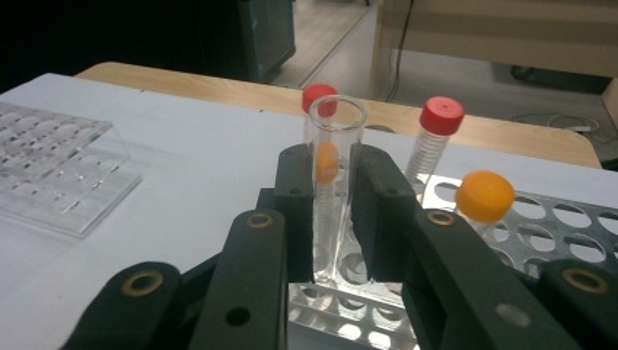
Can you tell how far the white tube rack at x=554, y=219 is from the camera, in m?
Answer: 0.187 m from the camera.
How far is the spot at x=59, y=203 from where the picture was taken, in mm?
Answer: 259 mm from the camera.
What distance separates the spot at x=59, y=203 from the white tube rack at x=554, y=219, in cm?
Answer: The distance is about 36.0 cm.
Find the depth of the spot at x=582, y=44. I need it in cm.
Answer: I'd estimate 119.2 cm.
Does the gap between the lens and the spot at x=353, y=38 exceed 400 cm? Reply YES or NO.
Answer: NO
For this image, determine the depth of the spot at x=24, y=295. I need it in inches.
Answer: Roughly 9.5 in.
